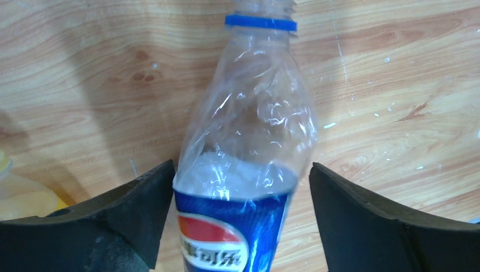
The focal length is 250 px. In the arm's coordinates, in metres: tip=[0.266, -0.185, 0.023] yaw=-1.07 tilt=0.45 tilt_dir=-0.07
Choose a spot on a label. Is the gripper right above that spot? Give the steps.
Label: pixel (228, 229)
Spot straight below the gripper: (242, 167)
Error right in the picture ≈ -0.016 m
Error up in the picture ≈ -0.007 m
Picture right, in the arm's axes = (cos(yaw), sin(yaw)) = (cos(-1.07), sin(-1.07)) = (0.480, -0.877)
Picture up, in the arm's axes = (-sin(yaw), cos(yaw)) = (0.877, 0.480)
Move = error right × picture right + error up × picture up = -0.016 × (0.480, -0.877) + (-0.007) × (0.877, 0.480) = (-0.014, 0.011) m
Target = tip + move = (0.266, -0.185) + (-0.014, 0.011) = (0.252, -0.174) m
Length of the move = √((-0.014)² + 0.011²) = 0.018 m
Lined up (within 0.02 m)? 0.018 < 0.02, so yes
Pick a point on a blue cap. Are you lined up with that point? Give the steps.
Blue cap: pixel (237, 20)
Spot straight below the gripper: (242, 167)
Error right in the picture ≈ -0.002 m
Error up in the picture ≈ 0.080 m
Picture right, in the arm's axes = (cos(yaw), sin(yaw)) = (cos(-1.07), sin(-1.07)) = (0.480, -0.877)
Picture up, in the arm's axes = (-sin(yaw), cos(yaw)) = (0.877, 0.480)
Move = error right × picture right + error up × picture up = -0.002 × (0.480, -0.877) + 0.080 × (0.877, 0.480) = (0.069, 0.040) m
Target = tip + move = (0.266, -0.185) + (0.069, 0.040) = (0.335, -0.145) m
Length of the move = √(0.069² + 0.040²) = 0.080 m
Lined up (within 0.02 m)? 0.080 ≥ 0.02, so no
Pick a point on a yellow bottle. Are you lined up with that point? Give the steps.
Yellow bottle: pixel (29, 199)
Spot straight below the gripper: (242, 167)
Error right in the picture ≈ -0.123 m
Error up in the picture ≈ -0.014 m
Picture right, in the arm's axes = (cos(yaw), sin(yaw)) = (cos(-1.07), sin(-1.07)) = (0.480, -0.877)
Picture up, in the arm's axes = (-sin(yaw), cos(yaw)) = (0.877, 0.480)
Move = error right × picture right + error up × picture up = -0.123 × (0.480, -0.877) + (-0.014) × (0.877, 0.480) = (-0.071, 0.101) m
Target = tip + move = (0.266, -0.185) + (-0.071, 0.101) = (0.195, -0.084) m
Length of the move = √((-0.071)² + 0.101²) = 0.123 m
Lined up (within 0.02 m)? 0.123 ≥ 0.02, so no
